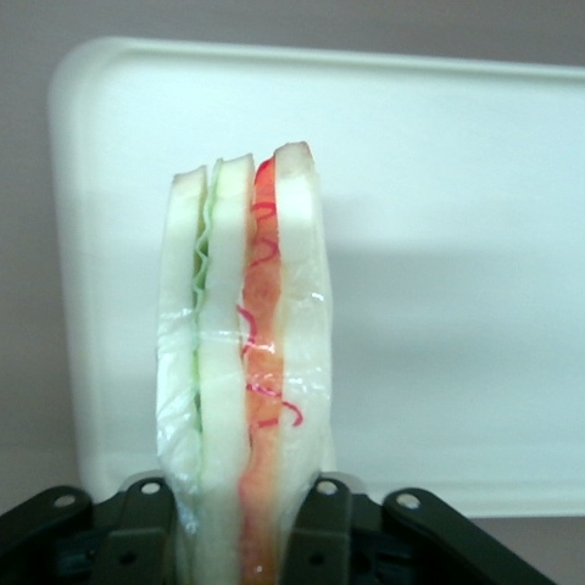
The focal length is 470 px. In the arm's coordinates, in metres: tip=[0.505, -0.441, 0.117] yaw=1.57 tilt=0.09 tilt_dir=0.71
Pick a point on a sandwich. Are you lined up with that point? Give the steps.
Sandwich: pixel (244, 367)
Spot straight below the gripper: (255, 345)
Error right in the picture ≈ -0.001 m
Error up in the picture ≈ 0.049 m (measured parallel to the ground, though from here the point appears below the landing spot)
Picture right, in the arm's axes = (cos(yaw), sin(yaw)) = (cos(1.57), sin(1.57)) = (0.001, 1.000)
Picture up, in the arm's axes = (-sin(yaw), cos(yaw)) = (-1.000, 0.001)
Move = error right × picture right + error up × picture up = -0.001 × (0.001, 1.000) + 0.049 × (-1.000, 0.001) = (-0.049, -0.001) m
New position = tip + move = (0.505, -0.441) + (-0.049, -0.001) = (0.456, -0.442) m
Distance to move = √((-0.049)² + (-0.001)²) = 0.049 m
Lined up (within 0.02 m)? 0.049 ≥ 0.02, so no
